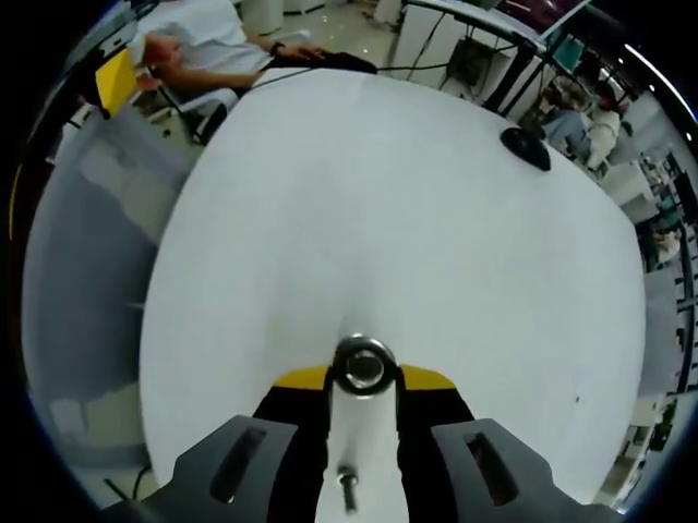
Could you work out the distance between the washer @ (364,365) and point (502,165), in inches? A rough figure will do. 12
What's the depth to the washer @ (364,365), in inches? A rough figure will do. 5
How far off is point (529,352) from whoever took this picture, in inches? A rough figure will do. 7
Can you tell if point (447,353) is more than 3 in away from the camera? Yes
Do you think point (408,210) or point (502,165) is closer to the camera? point (408,210)
